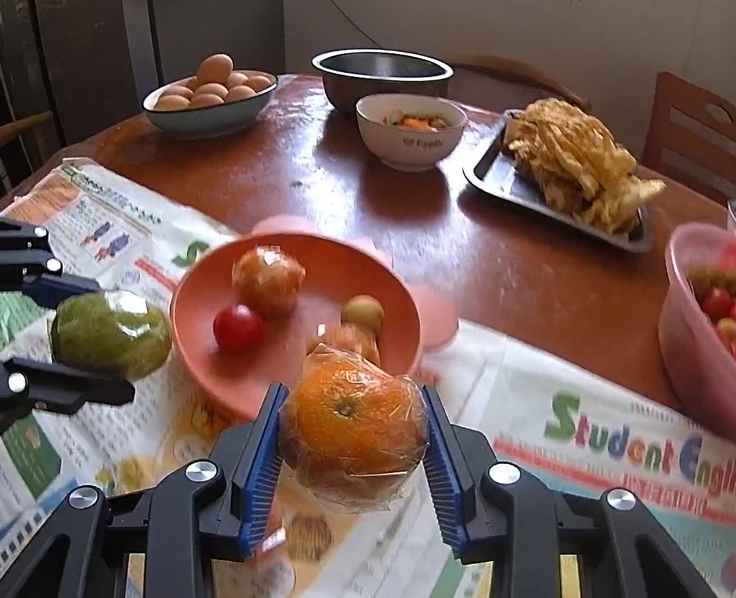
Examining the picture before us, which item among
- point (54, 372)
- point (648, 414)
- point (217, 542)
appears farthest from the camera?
point (648, 414)

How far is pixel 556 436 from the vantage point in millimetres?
202

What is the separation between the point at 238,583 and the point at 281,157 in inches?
15.60

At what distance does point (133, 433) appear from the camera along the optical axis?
190 mm

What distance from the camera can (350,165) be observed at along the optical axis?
0.408 m

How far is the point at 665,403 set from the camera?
219mm

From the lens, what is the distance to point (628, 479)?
17.9 centimetres

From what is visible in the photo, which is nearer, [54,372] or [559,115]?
[54,372]

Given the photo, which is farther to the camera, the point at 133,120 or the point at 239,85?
the point at 133,120

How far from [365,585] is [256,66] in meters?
1.289

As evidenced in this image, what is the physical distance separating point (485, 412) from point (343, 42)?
1.261 m

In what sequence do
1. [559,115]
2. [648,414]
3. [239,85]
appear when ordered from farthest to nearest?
[239,85]
[559,115]
[648,414]

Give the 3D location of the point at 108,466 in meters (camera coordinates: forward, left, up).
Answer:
(0.173, 0.141, -0.093)

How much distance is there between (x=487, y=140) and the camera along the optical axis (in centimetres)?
43.5

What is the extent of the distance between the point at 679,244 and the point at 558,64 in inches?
39.02

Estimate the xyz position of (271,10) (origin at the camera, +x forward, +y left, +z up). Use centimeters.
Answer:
(100.4, 29.1, 90.5)

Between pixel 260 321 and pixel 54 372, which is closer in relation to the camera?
pixel 54 372

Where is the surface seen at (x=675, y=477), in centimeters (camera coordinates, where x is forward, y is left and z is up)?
(17.3, -18.7, -10.7)

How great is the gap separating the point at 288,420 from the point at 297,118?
490mm

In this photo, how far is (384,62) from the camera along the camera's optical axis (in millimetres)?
532

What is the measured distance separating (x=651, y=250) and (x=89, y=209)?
58.2 cm

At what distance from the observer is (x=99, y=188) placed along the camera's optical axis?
0.359 m

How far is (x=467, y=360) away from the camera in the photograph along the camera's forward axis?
238mm
